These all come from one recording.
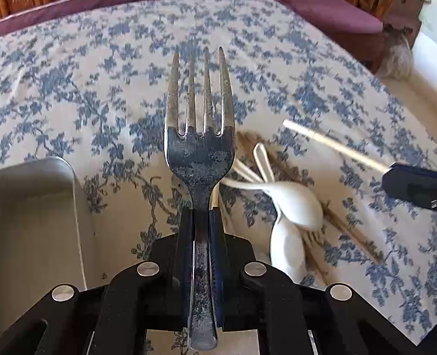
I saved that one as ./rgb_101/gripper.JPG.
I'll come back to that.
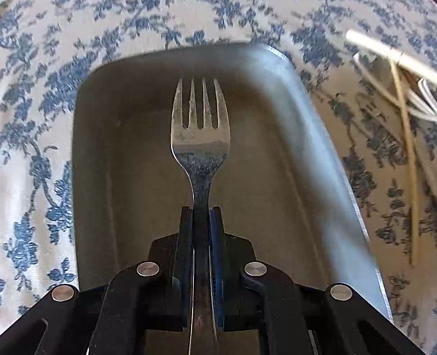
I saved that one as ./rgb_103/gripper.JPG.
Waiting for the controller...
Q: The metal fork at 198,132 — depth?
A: 5.0 in
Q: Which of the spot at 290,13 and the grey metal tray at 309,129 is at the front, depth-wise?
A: the grey metal tray at 309,129
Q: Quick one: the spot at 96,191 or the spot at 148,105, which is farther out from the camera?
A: the spot at 148,105
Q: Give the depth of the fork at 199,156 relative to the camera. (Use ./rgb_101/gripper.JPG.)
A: 4.9 in
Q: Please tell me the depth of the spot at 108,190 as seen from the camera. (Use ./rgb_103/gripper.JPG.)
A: 6.2 in
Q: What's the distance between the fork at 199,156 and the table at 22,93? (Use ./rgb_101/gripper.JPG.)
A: 14.8 in
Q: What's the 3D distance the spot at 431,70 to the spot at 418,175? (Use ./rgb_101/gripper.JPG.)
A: 70.6 in
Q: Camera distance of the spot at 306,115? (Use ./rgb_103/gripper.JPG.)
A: 5.5 in
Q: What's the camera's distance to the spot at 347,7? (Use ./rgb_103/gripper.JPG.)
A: 10.9 in
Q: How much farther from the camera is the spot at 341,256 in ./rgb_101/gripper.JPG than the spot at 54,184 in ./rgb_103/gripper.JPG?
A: 3.1 in
